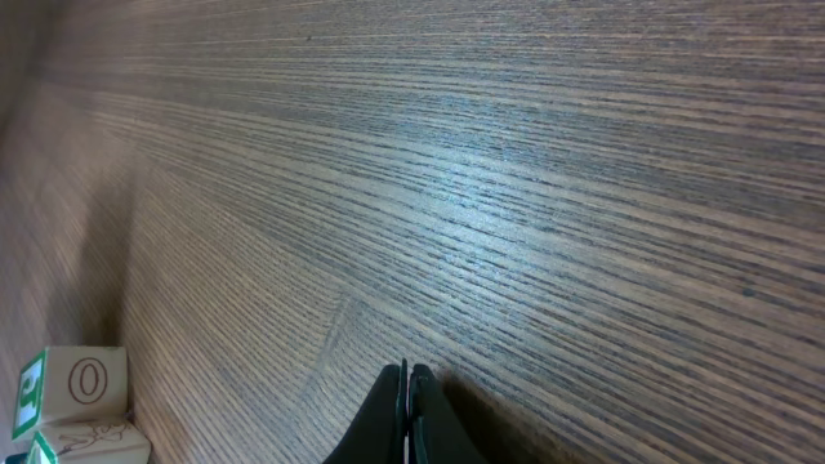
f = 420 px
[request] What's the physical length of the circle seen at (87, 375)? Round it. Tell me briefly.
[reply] Maybe 2 centimetres.
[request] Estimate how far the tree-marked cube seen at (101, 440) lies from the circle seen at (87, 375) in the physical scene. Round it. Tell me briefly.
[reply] 3 centimetres
